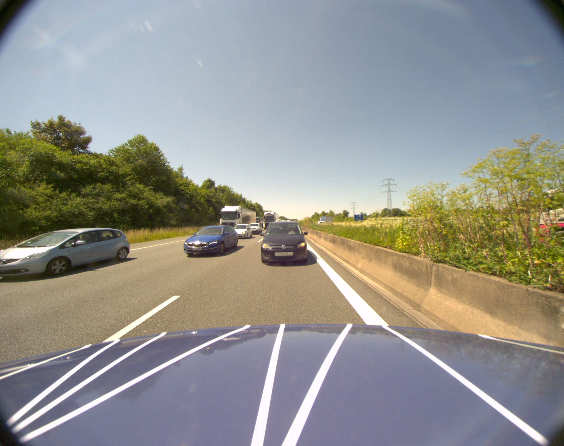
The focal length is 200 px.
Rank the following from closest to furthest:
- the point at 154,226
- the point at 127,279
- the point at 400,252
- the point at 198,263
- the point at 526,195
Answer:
the point at 526,195
the point at 400,252
the point at 127,279
the point at 198,263
the point at 154,226

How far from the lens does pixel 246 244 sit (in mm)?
15234

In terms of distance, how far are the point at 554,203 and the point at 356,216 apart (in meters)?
65.3

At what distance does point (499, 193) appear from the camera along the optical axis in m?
2.50

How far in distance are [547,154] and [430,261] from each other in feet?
6.15

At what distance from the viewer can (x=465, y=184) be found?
271 centimetres

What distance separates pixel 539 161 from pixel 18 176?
2241cm

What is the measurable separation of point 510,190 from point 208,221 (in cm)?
4466

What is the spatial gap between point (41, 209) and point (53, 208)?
2.00 feet

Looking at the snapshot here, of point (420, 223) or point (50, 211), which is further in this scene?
point (50, 211)

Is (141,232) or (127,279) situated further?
(141,232)

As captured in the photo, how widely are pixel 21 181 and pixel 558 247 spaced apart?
865 inches

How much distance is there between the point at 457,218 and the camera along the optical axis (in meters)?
3.14

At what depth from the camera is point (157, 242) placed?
18.0 m

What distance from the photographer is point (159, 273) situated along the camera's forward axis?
698cm

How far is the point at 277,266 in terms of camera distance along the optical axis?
24.8ft

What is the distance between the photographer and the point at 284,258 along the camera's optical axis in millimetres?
6852

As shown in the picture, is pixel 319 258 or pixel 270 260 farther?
pixel 319 258

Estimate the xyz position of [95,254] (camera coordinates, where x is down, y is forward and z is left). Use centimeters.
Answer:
(113, 760, 721)

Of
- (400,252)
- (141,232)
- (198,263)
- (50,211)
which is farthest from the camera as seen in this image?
(141,232)

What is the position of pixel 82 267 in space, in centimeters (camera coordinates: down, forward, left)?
(152, 720, 729)

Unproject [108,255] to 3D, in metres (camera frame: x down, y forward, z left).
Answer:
(1.27, 8.20, 7.24)

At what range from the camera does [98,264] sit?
25.5ft
